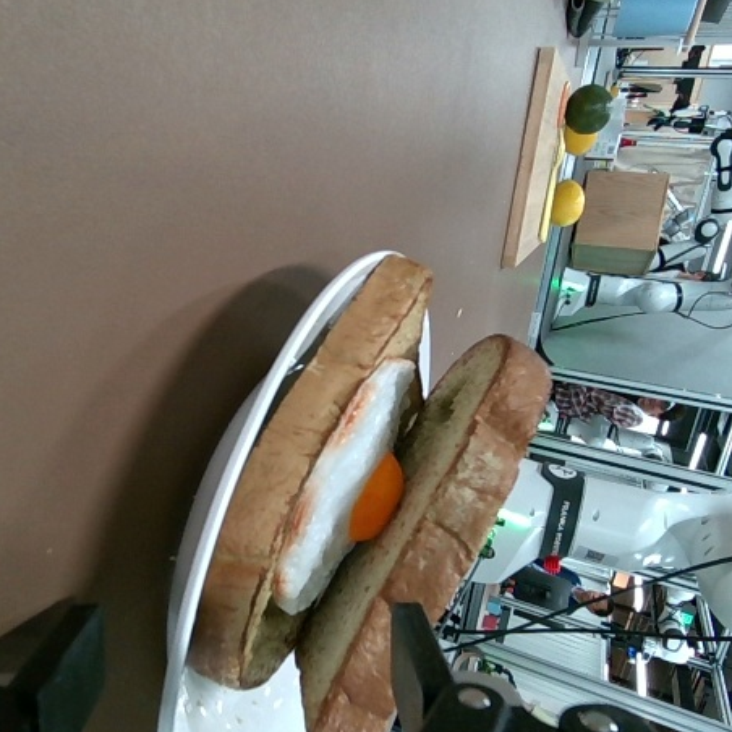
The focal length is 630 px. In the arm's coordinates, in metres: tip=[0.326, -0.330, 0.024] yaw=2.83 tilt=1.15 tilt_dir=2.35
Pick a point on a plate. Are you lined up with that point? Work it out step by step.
Plate: pixel (212, 726)
Going straight down, the gripper lands at: (221, 616)
Offset right in the image ≈ 0.003 m
Offset up in the image ≈ -0.063 m
Image right, in the arm's axes = (cos(yaw), sin(yaw)) = (cos(2.83), sin(2.83)) = (-0.952, 0.307)
Image up, in the arm's axes = (-sin(yaw), cos(yaw)) = (-0.307, -0.952)
Move = offset right * image right + offset up * image up = 0.003 * (-0.952, 0.307) + (-0.063) * (-0.307, -0.952) = (0.016, 0.061) m
New position = tip + move = (0.326, -0.330) + (0.016, 0.061) = (0.342, -0.269) m
Distance to move = sqrt(0.016^2 + 0.061^2) = 0.063 m
Lined up (within 0.02 m)? 0.063 >= 0.02, so no
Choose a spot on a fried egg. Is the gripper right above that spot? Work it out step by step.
Fried egg: pixel (350, 494)
Going straight down, the gripper lands at: (221, 616)
Offset right in the image ≈ 0.049 m
Offset up in the image ≈ 0.011 m
Image right, in the arm's axes = (cos(yaw), sin(yaw)) = (cos(2.83), sin(2.83)) = (-0.952, 0.307)
Image up, in the arm's axes = (-sin(yaw), cos(yaw)) = (-0.307, -0.952)
Move = offset right * image right + offset up * image up = 0.049 * (-0.952, 0.307) + 0.011 * (-0.307, -0.952) = (-0.050, 0.005) m
New position = tip + move = (0.326, -0.330) + (-0.050, 0.005) = (0.276, -0.325) m
Distance to move = sqrt((-0.050)^2 + 0.005^2) = 0.050 m
Lined up (within 0.02 m)? 0.050 >= 0.02, so no
